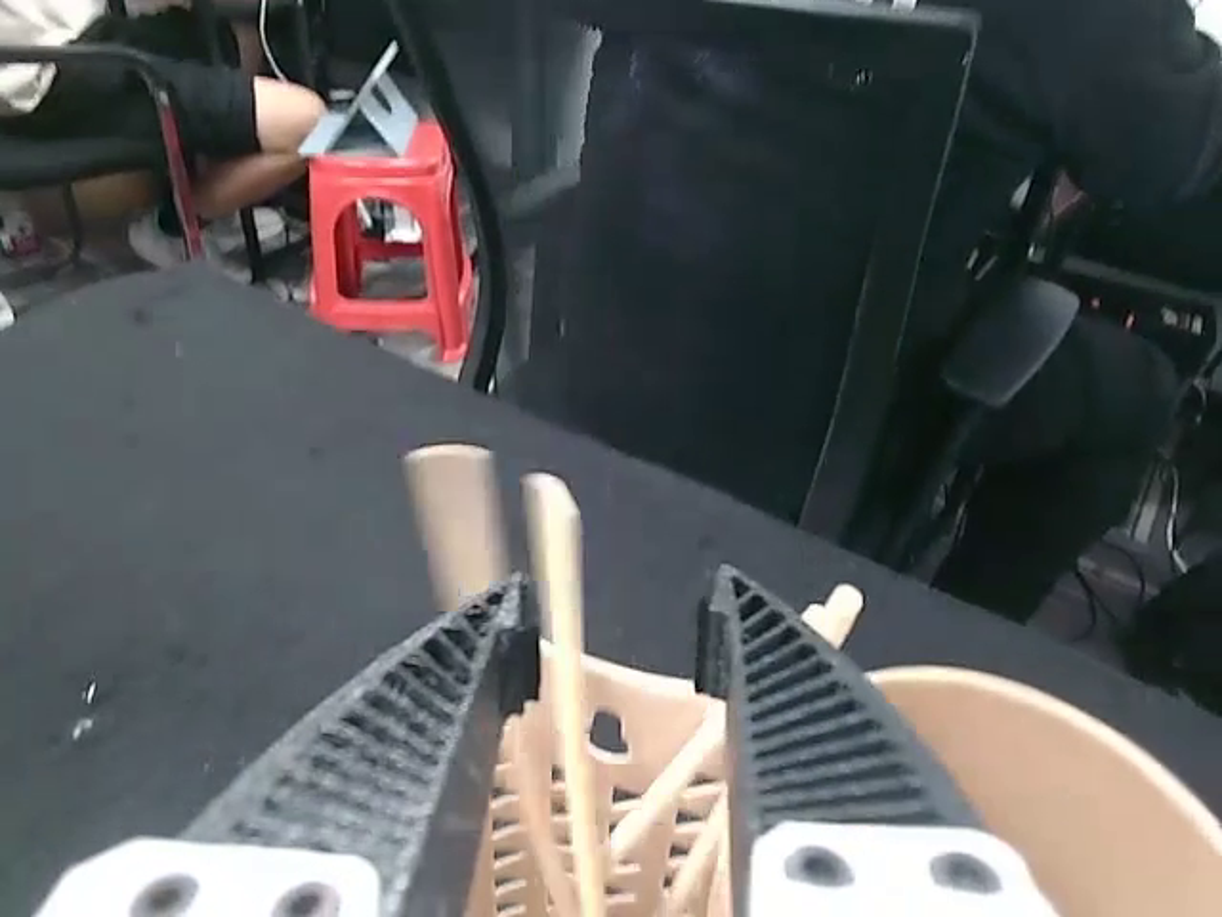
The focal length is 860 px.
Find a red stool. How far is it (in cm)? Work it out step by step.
Pixel: (413, 180)
Edges: (312, 243), (461, 240)
Apparent size = √((461 − 312)² + (243 − 240)²) = 149 px
Real size ≈ 26.2 cm
Distance from the camera = focal length × real size ÷ apparent size = 860 × 26.2 ÷ 149 = 151.2 cm
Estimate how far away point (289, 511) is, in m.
0.411
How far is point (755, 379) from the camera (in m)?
0.674
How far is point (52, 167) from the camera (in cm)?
146.6
